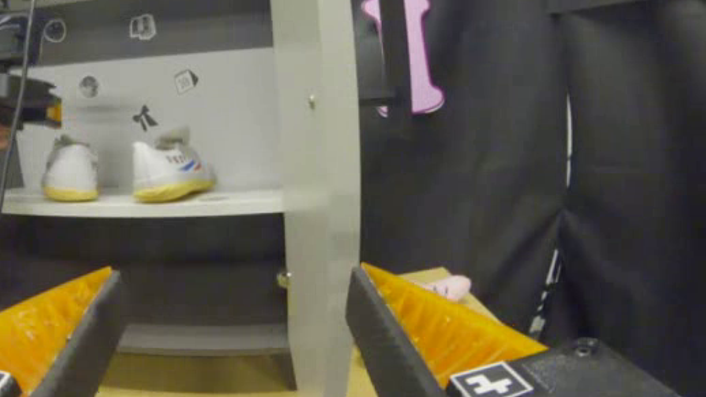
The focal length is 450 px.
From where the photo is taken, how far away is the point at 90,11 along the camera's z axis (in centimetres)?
57.7

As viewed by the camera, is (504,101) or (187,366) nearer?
(187,366)

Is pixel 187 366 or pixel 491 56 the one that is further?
pixel 491 56

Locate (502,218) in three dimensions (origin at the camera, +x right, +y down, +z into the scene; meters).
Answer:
(0.401, 0.078, 1.125)

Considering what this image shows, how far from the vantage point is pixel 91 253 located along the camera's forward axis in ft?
2.300

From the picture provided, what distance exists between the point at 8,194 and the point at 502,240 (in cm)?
111.8

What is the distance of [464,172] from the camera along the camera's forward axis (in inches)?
42.16

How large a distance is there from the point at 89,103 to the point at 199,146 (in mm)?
216

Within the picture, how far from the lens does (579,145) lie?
3.375 feet

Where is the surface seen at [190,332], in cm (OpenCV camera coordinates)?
(-19.2, 20.4, 51.4)

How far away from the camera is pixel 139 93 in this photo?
64.4 centimetres

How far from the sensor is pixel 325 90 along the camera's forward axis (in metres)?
0.193

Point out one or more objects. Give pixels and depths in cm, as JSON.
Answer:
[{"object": "cabinet shelf", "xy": [120, 205], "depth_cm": 45.5}]

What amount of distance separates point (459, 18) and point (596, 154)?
51.6cm

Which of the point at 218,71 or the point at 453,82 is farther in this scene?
the point at 453,82

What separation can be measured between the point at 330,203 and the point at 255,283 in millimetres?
486

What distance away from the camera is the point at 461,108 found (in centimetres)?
102.0

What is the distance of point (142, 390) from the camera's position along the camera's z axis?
523 mm
